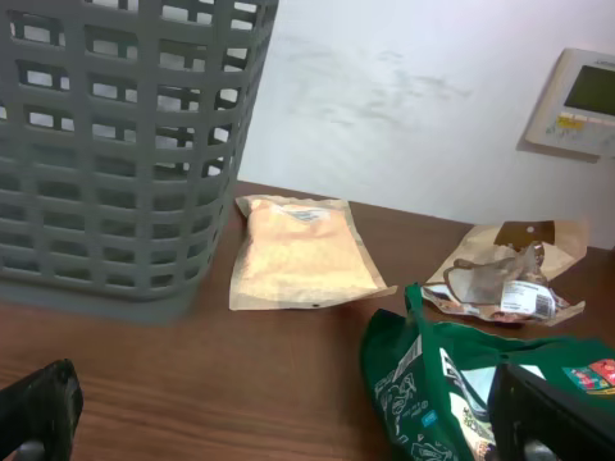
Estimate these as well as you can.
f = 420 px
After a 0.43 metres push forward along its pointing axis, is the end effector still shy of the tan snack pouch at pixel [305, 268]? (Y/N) N.
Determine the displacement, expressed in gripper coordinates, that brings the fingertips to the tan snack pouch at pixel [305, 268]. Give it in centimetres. 1.8 right / 14.1 down / 29.8 forward
